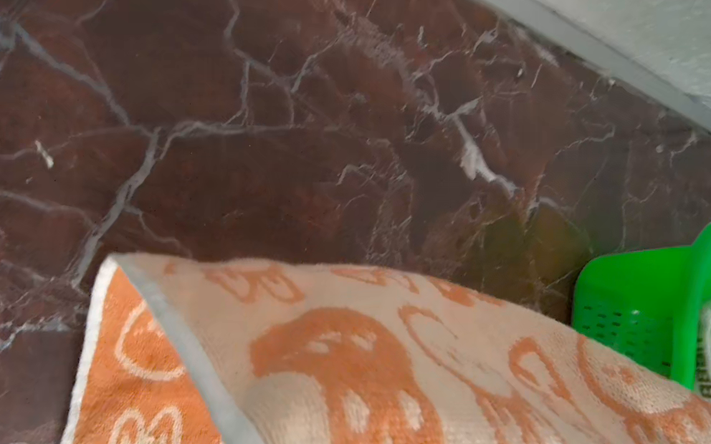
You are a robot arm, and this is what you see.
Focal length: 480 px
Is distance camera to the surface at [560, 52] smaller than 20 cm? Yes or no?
no
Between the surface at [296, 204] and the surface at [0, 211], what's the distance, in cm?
approx. 15.1 cm
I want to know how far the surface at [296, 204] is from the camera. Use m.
approx. 0.279 m
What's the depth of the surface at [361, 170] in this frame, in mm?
approx. 308 mm
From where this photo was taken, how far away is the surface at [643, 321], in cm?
approx. 39.1 cm
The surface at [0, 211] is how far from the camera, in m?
approx. 0.184 m
